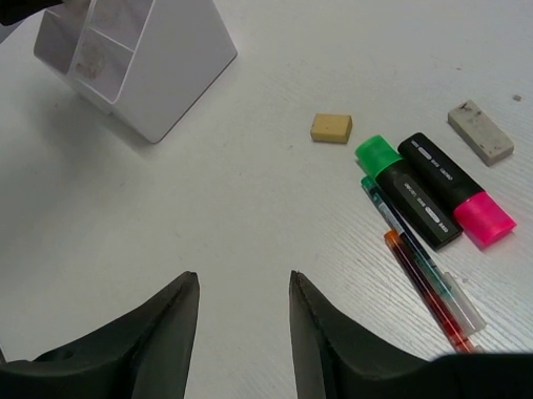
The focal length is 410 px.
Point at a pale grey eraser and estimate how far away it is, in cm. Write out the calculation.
Pixel: (469, 122)
Edges: (456, 107), (503, 158)
Size in pixels = sqrt((503 - 456)^2 + (158 - 107)^2) = 69 px
True size: about 5.6 cm
Distance = focal length * true size / size in pixels = 410 * 5.6 / 69 = 33.3 cm
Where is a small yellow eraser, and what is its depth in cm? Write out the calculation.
Pixel: (329, 127)
Edges: (313, 127), (350, 130)
Size in pixels = sqrt((350 - 313)^2 + (130 - 127)^2) = 37 px
True size: about 3.4 cm
Distance = focal length * true size / size in pixels = 410 * 3.4 / 37 = 37.7 cm
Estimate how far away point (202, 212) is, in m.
0.39
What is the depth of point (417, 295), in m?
0.29
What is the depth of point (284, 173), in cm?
37.4
